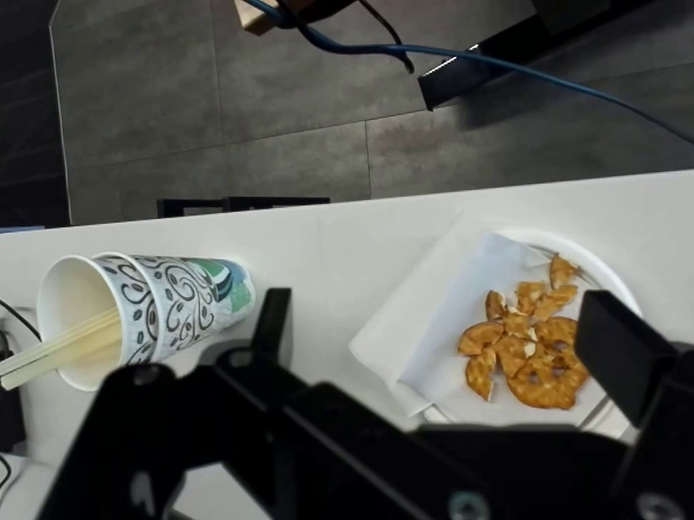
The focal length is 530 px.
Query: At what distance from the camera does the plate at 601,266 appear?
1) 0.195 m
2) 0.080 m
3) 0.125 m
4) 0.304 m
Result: 4) 0.304 m
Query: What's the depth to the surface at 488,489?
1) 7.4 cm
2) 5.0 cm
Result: 1) 7.4 cm
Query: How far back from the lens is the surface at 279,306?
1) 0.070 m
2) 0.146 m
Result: 2) 0.146 m
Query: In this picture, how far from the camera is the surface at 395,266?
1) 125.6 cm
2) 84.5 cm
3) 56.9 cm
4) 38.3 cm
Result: 4) 38.3 cm
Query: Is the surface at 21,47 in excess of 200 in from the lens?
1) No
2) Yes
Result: 1) No
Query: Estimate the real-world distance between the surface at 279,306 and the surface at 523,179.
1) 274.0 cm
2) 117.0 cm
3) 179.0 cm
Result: 2) 117.0 cm
